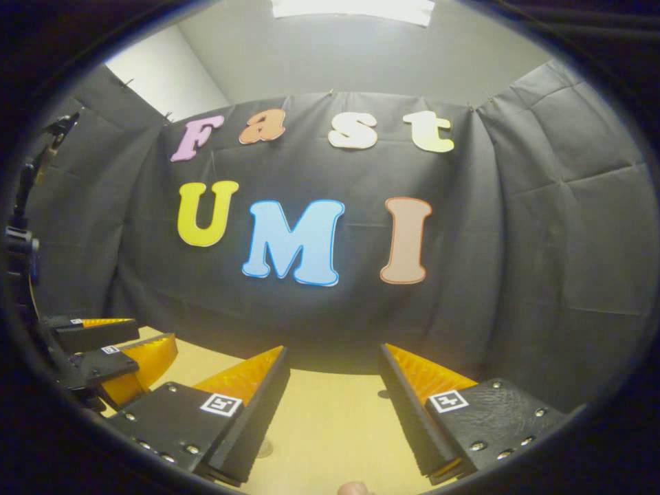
Q: How far is the point at (489, 221) away from the point at (498, 333)?
a. 21.3 cm
b. 41.4 cm
A: b
Q: Estimate the distance between the camera and the point at (253, 193).
a. 124.8 cm
b. 78.3 cm
A: b
Q: From the camera, how far is the point at (464, 247)?
a. 60.5 cm
b. 41.1 cm
c. 89.1 cm
A: a
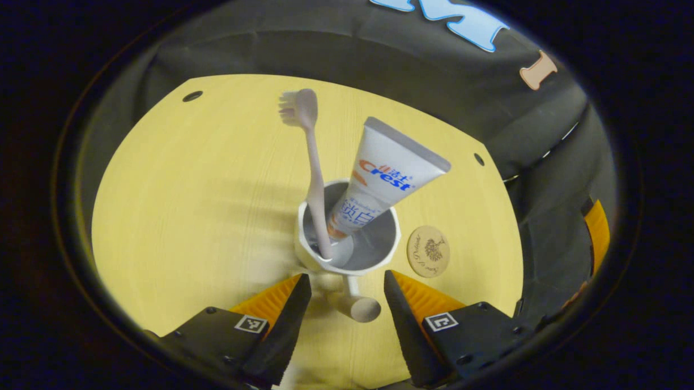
Q: How far is the point at (443, 125) away from the point at (383, 272)?
a. 54.7 cm
b. 100.5 cm
c. 29.8 cm
d. 16.2 cm
A: a
Q: Estimate the distance between the camera and the point at (414, 187).
a. 9.1 cm
b. 6.2 cm
c. 13.4 cm
A: a
Q: From the camera, how far is the point at (310, 70)?
a. 87.3 cm
b. 18.3 cm
c. 190.8 cm
d. 40.0 cm
A: d
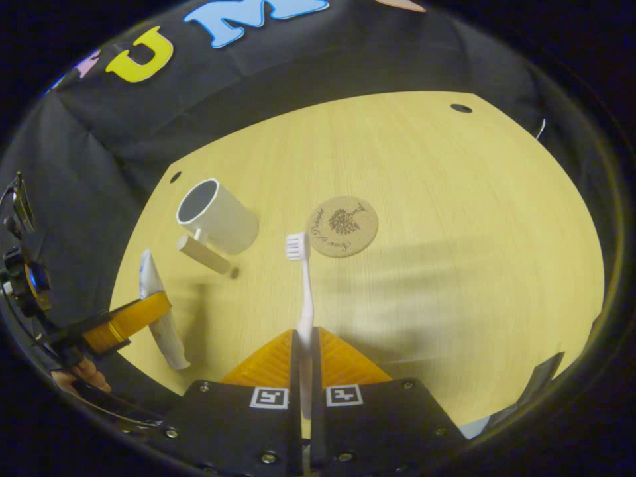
Q: How far is the point at (222, 340) away from the point at (408, 101)?
a. 67.4 cm
b. 109.8 cm
c. 25.4 cm
d. 41.4 cm
A: a
Q: Estimate the distance between the camera and the point at (222, 340).
a. 22.4 cm
b. 48.0 cm
A: a
Q: From the camera, how far is the point at (400, 253)?
a. 22.4 cm
b. 40.7 cm
A: a
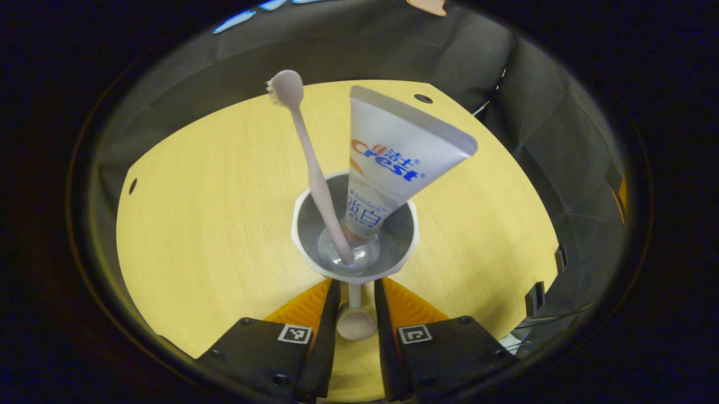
Q: How far is the point at (438, 286) away from the point at (260, 150)?
a. 55.3 cm
b. 89.1 cm
c. 34.3 cm
A: c
Q: Estimate the distance between the camera and the point at (350, 320).
a. 5.8 cm
b. 9.0 cm
A: b
Q: From the camera, how far is the point at (206, 182)?
a. 10.9 cm
b. 5.7 cm
c. 21.2 cm
d. 40.9 cm
A: c
